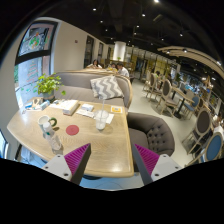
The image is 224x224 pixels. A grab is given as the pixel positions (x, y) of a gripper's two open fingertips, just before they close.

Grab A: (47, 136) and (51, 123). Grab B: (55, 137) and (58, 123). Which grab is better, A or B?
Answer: A

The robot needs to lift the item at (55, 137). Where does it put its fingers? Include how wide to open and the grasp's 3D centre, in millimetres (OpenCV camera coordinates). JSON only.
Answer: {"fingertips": [[43, 132], [54, 128]], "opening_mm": 63, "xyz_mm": [-286, 84, 310]}

